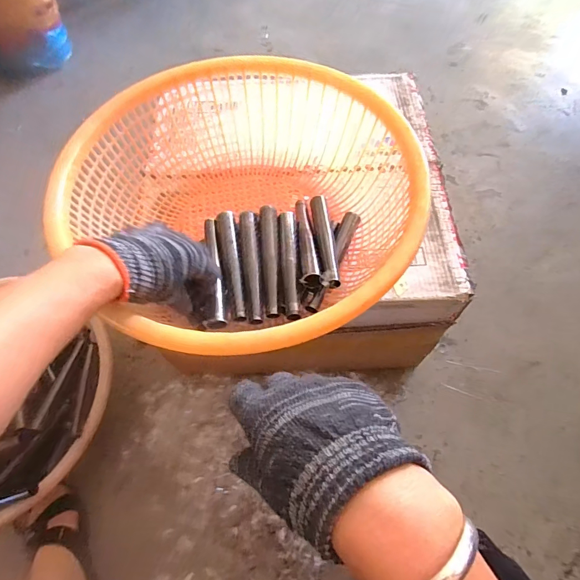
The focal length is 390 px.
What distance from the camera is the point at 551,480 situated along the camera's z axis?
641mm

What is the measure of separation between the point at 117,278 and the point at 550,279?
829 mm

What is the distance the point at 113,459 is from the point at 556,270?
0.92 metres

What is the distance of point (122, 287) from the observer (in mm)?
317

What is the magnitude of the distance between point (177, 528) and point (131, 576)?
3.74 inches

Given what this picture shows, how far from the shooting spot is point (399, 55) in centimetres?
115.8

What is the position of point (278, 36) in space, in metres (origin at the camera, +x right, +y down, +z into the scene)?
(-0.037, -0.785, 1.206)

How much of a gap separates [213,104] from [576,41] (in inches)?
47.77

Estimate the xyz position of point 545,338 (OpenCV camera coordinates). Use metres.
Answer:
(0.485, 0.092, 0.737)

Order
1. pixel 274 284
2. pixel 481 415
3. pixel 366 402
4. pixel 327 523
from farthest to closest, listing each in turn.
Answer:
pixel 481 415
pixel 274 284
pixel 366 402
pixel 327 523

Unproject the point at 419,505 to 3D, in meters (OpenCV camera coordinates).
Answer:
(0.058, 0.097, 0.175)

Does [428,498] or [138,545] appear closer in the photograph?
[428,498]

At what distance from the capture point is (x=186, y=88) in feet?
1.73

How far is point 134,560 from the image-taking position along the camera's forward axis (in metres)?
0.62

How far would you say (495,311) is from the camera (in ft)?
2.49

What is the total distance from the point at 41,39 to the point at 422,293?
4.163 feet

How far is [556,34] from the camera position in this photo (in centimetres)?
115.2

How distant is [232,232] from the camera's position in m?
0.49

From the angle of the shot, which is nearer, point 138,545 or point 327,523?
point 327,523

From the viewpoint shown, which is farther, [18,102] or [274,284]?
[18,102]

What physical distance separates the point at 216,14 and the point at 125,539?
1.46 meters

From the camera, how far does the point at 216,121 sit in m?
0.57

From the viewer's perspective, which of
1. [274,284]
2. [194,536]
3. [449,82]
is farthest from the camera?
[449,82]
